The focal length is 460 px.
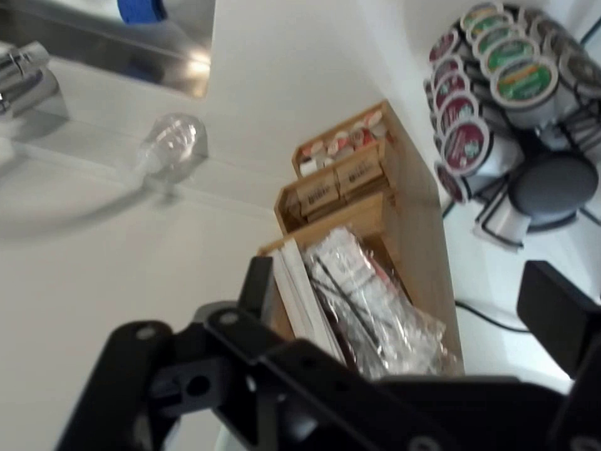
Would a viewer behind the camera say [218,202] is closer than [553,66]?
No

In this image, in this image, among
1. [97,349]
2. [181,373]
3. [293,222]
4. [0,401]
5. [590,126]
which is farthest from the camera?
[293,222]

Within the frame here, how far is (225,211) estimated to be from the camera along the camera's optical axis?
750mm

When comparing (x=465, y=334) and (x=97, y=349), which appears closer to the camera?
(x=97, y=349)

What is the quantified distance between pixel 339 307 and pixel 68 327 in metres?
0.310

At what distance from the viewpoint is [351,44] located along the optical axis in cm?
65.3

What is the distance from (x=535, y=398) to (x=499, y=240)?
348mm

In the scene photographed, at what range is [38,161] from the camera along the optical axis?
74.7cm

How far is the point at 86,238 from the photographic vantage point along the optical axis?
0.641m

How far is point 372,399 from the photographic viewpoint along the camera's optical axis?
0.259 ft

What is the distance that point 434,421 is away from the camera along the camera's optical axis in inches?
3.18

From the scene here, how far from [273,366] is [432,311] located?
1.300 feet

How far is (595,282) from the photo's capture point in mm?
836

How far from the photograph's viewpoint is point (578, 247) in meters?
0.797

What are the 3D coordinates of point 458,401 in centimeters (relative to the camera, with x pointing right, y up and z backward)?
(3.1, -3.4, -8.9)

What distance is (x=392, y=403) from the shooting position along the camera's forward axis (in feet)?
0.251

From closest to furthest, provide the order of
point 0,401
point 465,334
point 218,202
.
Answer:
point 0,401
point 218,202
point 465,334

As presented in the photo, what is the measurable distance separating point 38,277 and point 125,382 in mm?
565

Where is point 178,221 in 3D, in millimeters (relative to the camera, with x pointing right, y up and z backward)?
(-187, 6, -708)

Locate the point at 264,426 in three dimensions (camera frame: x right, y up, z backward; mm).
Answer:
(-8, -43, -98)

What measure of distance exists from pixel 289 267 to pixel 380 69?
332 mm

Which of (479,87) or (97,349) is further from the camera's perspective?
(97,349)

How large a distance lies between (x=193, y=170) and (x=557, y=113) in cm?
55.7
